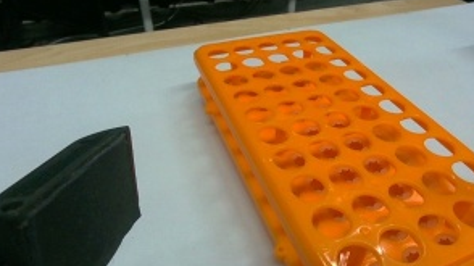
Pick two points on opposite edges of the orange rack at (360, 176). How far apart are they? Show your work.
Physical span ≈ 12.6 cm
Edge pixels: (257, 204), (431, 120)
Span in the image = √((431 - 257)² + (204 - 120)²) = 193 px
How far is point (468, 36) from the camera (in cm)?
47.0
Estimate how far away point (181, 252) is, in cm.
20.2
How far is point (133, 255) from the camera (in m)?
0.20
